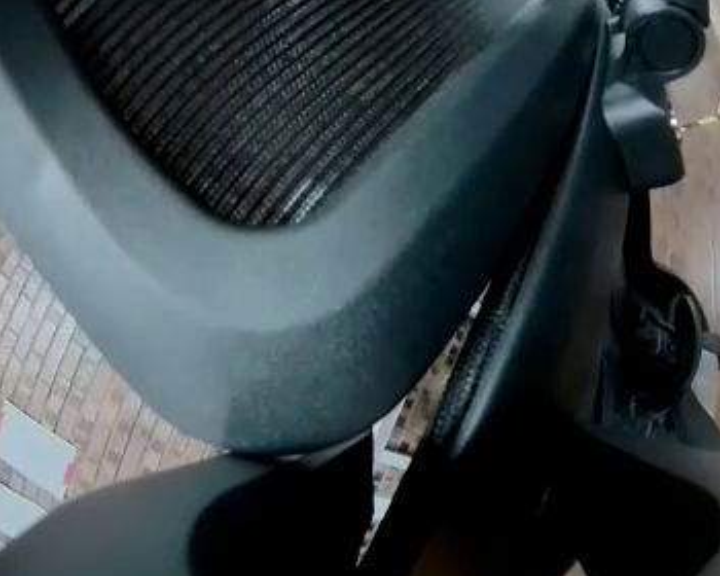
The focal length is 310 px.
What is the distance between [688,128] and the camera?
807mm

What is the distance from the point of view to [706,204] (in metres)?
0.653

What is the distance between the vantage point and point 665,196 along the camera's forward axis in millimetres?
838

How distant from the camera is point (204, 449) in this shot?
981 millimetres

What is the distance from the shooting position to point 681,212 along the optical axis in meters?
0.746
